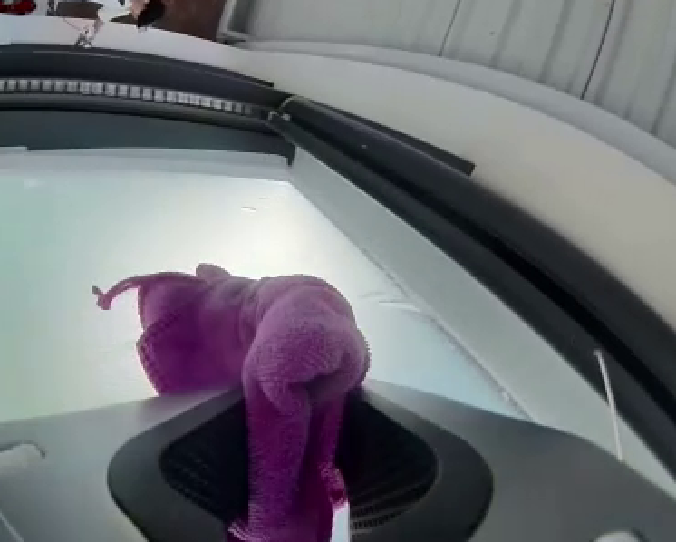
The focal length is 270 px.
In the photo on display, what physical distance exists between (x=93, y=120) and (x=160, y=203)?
14.4 cm

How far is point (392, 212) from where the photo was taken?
0.23m

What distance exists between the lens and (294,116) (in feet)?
1.11

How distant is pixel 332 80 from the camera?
51.05 inches

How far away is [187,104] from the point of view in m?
0.27

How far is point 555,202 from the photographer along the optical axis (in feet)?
2.29

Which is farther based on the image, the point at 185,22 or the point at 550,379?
the point at 185,22

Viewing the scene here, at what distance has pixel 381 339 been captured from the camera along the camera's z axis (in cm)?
19.2

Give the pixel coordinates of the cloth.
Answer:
(251, 341)

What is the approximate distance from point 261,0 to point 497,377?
377.4 centimetres

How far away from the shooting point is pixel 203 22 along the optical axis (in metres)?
2.15

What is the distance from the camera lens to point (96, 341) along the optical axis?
4.23 inches

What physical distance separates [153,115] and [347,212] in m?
0.26

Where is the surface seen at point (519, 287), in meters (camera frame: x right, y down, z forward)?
(0.116, 0.012, 0.163)

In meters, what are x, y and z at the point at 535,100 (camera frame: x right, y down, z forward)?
(0.701, -0.565, 0.745)

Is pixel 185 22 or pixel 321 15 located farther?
pixel 185 22

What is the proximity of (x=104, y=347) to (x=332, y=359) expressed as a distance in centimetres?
11.8

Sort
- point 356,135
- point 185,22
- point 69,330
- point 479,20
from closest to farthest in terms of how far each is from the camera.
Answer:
point 69,330 → point 356,135 → point 479,20 → point 185,22
